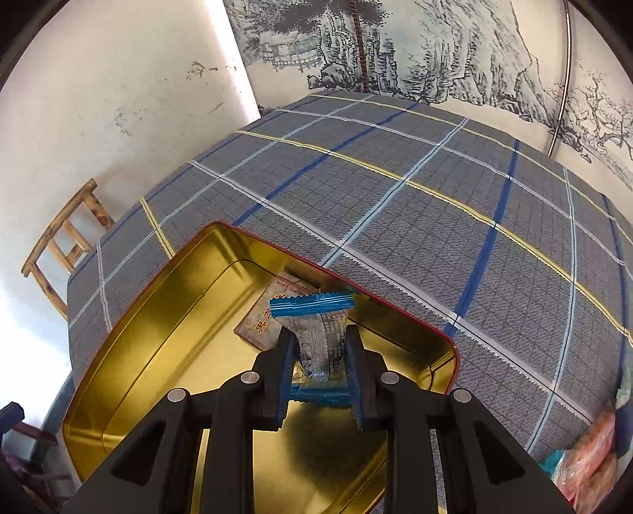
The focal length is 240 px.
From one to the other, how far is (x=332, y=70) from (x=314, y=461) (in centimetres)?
78.5

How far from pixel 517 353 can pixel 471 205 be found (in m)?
0.146

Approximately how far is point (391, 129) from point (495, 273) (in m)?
0.264

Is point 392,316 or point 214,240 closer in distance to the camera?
point 392,316

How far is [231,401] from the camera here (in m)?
0.065

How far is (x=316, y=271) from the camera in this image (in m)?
0.128

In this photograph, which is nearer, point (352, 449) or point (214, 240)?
point (352, 449)

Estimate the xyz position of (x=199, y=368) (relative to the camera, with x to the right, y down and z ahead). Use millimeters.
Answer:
(-86, 73, 152)

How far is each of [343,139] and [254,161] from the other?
128 mm

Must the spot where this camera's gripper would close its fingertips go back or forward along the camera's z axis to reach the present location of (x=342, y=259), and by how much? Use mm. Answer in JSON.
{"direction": "forward", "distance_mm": 57}

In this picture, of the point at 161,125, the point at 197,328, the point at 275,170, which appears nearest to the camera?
the point at 197,328

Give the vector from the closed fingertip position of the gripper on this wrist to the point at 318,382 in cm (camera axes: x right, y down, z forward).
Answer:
(0.0, 2.0, -1.9)

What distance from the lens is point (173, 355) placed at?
0.520 feet

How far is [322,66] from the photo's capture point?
20.48 inches

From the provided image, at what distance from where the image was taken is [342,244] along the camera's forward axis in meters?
0.195

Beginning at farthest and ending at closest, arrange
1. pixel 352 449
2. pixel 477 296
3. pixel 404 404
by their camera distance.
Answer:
pixel 477 296, pixel 352 449, pixel 404 404

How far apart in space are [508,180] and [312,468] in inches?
13.59

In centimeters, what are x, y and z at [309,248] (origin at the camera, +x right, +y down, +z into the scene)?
(-0.6, -1.5, 19.8)

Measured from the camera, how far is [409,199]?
214mm

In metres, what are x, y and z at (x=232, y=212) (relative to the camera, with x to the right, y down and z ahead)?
(-0.091, -0.059, 0.245)

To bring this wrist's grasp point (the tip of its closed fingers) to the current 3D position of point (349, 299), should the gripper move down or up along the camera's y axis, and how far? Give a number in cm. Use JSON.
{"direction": "up", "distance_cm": 2.2}

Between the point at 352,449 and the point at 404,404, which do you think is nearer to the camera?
the point at 404,404

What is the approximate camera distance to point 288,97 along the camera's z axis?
0.690 meters

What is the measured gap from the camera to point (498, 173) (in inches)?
8.82

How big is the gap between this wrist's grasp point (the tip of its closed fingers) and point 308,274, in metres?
0.035

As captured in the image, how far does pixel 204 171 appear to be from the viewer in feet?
1.057

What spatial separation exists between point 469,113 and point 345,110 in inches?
12.14
